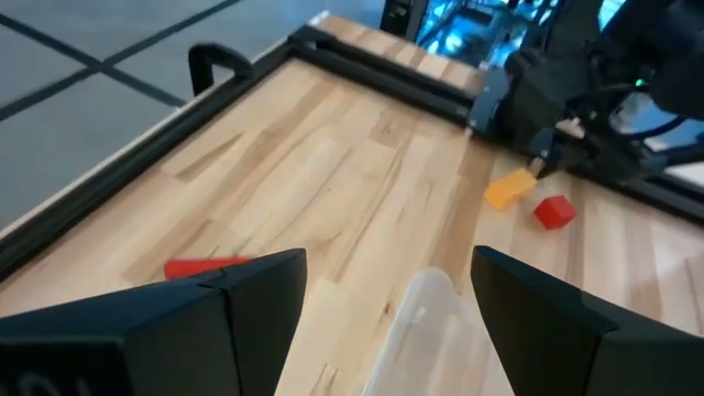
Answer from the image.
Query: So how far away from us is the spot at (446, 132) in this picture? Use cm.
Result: 52.6 centimeters from the camera.
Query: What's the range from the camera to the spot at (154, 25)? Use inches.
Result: 83.1 inches from the camera.
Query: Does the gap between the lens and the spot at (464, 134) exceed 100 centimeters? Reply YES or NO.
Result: NO.
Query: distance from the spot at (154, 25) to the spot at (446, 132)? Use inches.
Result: roughly 89.7 inches
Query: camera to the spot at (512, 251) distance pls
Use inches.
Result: I'd say 16.1 inches.
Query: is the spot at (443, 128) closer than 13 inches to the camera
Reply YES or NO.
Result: NO.
